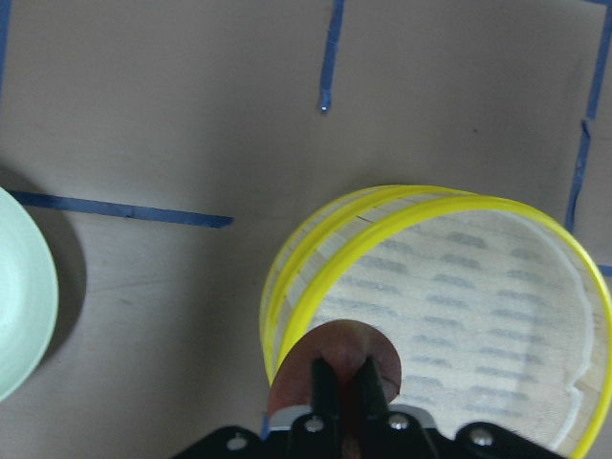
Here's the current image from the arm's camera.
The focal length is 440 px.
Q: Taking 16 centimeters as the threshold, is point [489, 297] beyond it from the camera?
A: yes
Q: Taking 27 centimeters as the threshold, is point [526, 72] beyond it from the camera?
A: yes
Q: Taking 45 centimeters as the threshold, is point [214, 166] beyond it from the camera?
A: no
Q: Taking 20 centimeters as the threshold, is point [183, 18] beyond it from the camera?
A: yes
